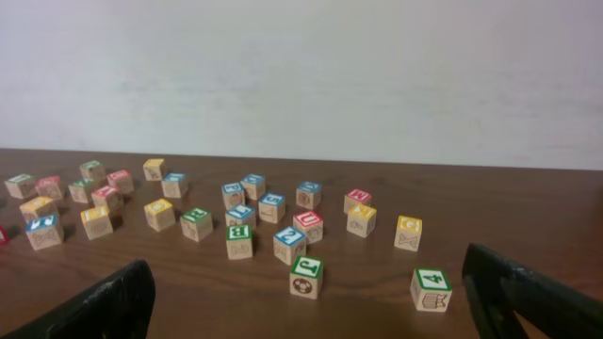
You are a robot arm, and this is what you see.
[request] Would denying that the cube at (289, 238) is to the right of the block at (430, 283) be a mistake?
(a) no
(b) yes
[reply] (a) no
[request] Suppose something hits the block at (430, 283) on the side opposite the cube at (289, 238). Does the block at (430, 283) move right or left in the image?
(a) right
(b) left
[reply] (b) left
